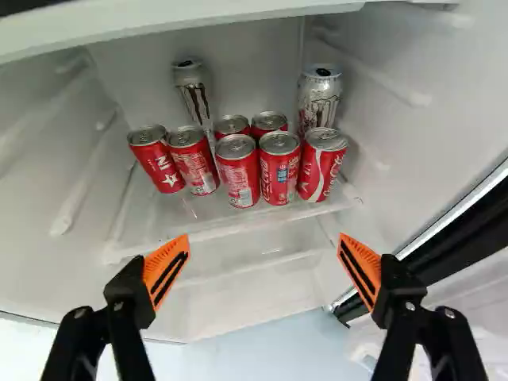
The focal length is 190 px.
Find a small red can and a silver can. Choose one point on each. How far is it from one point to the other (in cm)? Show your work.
Small red can: at (189, 147), depth ≈ 26.0 cm
Silver can: at (320, 82), depth ≈ 25.1 cm
Gap in the image plane ≈ 19.6 cm
Depth gap = 26.0 − 25.1 = 0.9 cm
Distance = √(gap in the image plane² + depth gap²) = √(19.6² + 0.9²) = 19.6 cm
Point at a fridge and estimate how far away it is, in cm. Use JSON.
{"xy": [85, 69], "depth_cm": 29.1}
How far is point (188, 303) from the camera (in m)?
0.553
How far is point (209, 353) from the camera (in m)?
0.496
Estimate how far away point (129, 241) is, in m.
0.298
